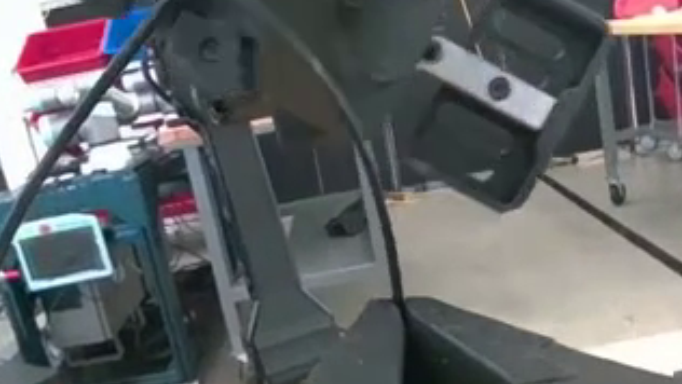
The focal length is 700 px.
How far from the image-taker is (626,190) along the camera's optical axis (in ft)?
12.81

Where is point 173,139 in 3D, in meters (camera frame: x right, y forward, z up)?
(-0.574, 2.381, 0.179)

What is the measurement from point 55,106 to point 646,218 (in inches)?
106.96

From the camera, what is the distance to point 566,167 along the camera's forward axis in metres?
4.56

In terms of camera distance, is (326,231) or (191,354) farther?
(326,231)

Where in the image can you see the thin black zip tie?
(391, 253)

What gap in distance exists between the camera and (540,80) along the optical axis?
0.20 meters

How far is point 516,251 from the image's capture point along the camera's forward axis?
3.37 metres

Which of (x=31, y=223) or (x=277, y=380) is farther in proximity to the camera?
(x=31, y=223)

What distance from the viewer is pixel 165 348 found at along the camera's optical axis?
8.607 feet

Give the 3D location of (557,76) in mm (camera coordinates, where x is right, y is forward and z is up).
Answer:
(60, 195, 32)

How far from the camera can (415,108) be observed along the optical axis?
189 mm

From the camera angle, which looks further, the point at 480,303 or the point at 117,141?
the point at 480,303

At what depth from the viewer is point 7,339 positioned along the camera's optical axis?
2.86 metres

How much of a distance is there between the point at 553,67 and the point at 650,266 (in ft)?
9.88

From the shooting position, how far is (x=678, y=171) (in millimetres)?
4007

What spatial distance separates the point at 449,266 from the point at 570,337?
0.93 m

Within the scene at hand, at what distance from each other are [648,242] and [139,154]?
7.361 feet
